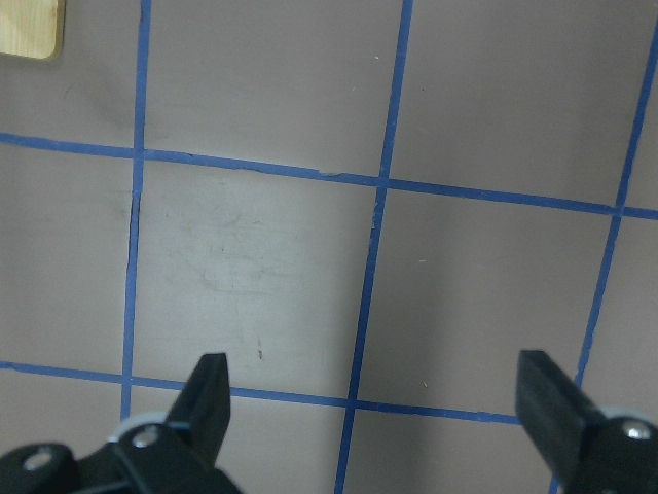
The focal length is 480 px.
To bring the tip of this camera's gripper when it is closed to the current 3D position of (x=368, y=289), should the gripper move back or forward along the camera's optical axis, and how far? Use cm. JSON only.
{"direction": "forward", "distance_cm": 33.4}

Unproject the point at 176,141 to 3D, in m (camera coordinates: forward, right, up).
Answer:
(0.464, -0.155, 0.100)

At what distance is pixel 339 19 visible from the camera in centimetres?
44.6

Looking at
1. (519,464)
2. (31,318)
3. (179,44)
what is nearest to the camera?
(179,44)

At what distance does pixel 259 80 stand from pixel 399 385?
340mm

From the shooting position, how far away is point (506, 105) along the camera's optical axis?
0.46 meters

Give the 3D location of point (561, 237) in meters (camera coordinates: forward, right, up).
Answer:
(0.486, 0.227, 0.008)

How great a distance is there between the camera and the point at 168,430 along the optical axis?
10.5 cm

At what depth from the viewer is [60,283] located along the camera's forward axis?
0.49 meters

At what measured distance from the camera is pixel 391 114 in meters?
0.46

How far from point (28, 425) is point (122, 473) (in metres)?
0.54

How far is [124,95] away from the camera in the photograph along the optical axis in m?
0.46

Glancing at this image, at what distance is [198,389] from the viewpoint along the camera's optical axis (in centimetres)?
12.1

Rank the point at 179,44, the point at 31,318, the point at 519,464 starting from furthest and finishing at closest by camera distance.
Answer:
1. the point at 519,464
2. the point at 31,318
3. the point at 179,44

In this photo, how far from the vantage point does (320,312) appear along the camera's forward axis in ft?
1.63

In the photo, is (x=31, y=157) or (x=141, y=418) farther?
(x=141, y=418)

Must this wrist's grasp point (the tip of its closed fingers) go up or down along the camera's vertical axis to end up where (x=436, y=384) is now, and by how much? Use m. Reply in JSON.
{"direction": "down", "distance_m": 0.110}

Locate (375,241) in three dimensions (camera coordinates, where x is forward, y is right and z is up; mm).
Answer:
(484, 39, 4)

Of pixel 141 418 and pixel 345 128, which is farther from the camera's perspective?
pixel 141 418

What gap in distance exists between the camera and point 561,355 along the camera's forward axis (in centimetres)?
51.0

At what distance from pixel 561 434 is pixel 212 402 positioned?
87 mm

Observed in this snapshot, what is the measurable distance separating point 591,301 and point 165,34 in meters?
0.50

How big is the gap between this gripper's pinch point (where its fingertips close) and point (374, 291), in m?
0.34

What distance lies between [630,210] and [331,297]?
314 millimetres

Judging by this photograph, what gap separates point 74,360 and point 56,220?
14.8cm

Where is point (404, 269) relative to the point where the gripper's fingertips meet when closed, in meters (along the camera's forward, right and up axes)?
(0.331, 0.057, 0.014)

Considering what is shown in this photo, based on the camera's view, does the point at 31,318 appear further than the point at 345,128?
Yes
